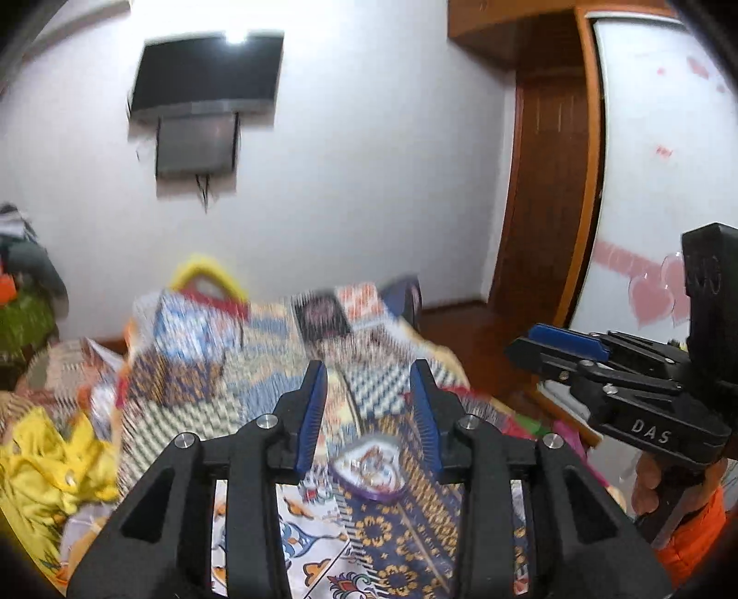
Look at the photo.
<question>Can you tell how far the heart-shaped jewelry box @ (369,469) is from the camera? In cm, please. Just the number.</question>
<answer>30.8</answer>
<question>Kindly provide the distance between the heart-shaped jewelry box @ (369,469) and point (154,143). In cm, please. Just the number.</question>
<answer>147.7</answer>
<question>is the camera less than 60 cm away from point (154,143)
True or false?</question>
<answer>false</answer>
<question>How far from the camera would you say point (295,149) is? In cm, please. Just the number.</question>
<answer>122.4</answer>
